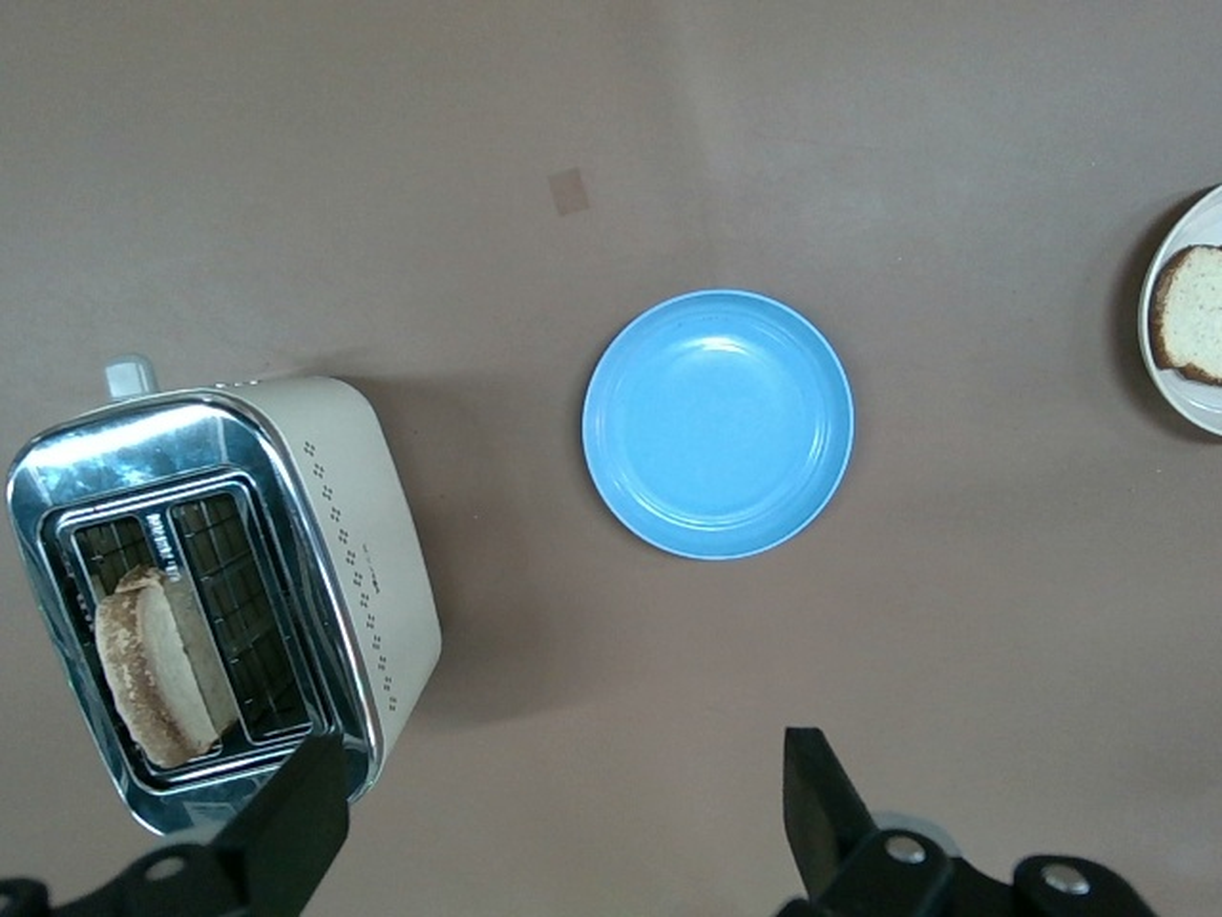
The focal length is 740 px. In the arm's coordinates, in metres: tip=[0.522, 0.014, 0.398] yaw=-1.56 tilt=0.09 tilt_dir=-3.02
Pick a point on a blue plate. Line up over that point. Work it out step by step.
Blue plate: pixel (718, 400)
Spot straight below the gripper: (597, 456)
Gap right in the picture ≈ 0.091 m
Gap up in the picture ≈ 0.039 m
Picture right, in the arm's axes = (cos(yaw), sin(yaw)) = (cos(-1.56), sin(-1.56)) = (0.011, -1.000)
Picture up, in the arm's axes = (-sin(yaw), cos(yaw)) = (1.000, 0.011)
Move = gap right × picture right + gap up × picture up = 0.091 × (0.011, -1.000) + 0.039 × (1.000, 0.011) = (0.040, -0.091) m
Goal = tip + move = (0.522, 0.014) + (0.040, -0.091) = (0.562, -0.077) m
Length of the move = √(0.040² + (-0.091)²) = 0.099 m
Lined up to begin with (within 0.02 m)? 0.099 ≥ 0.02, so no
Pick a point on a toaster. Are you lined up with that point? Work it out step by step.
Toaster: pixel (252, 488)
Spot straight below the gripper: (597, 456)
Gap right in the picture ≈ -0.176 m
Gap up in the picture ≈ 0.015 m (measured parallel to the ground, though from here the point appears below the landing spot)
Picture right, in the arm's axes = (cos(yaw), sin(yaw)) = (cos(-1.56), sin(-1.56)) = (0.011, -1.000)
Picture up, in the arm's axes = (-sin(yaw), cos(yaw)) = (1.000, 0.011)
Move = gap right × picture right + gap up × picture up = -0.176 × (0.011, -1.000) + 0.015 × (1.000, 0.011) = (0.013, 0.176) m
Goal = tip + move = (0.522, 0.014) + (0.013, 0.176) = (0.535, 0.190) m
Length of the move = √(0.013² + 0.176²) = 0.176 m
Lined up (within 0.02 m)? 0.176 ≥ 0.02, so no
